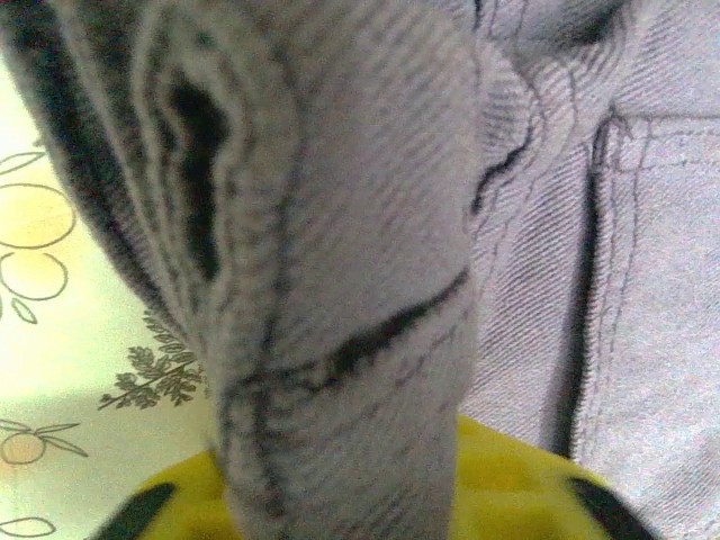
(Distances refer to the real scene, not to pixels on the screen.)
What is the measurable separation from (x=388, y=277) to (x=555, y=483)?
39 millimetres

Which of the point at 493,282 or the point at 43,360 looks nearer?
the point at 43,360

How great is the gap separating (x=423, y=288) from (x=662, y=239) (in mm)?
80

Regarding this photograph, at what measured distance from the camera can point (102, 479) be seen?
87mm

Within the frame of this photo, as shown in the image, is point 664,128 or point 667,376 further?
point 667,376

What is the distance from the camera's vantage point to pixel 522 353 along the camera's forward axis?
0.346ft

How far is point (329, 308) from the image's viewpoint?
0.054m

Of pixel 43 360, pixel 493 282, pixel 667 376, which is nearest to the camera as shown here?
pixel 43 360

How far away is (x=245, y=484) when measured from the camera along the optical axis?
5.3 centimetres

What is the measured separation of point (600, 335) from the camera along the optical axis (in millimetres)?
107

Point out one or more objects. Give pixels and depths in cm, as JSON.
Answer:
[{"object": "purple-grey garment", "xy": [371, 225], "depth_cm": 5.6}]

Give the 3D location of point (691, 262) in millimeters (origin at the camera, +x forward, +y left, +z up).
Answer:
(115, -87, 2)

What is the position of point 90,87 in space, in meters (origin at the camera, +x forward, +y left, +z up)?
(0.062, 0.039, 0.026)

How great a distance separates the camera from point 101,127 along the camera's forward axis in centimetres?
6.7

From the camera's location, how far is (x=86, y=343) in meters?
0.079

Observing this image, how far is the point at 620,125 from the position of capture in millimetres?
94

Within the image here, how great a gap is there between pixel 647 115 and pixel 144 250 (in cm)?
10.7
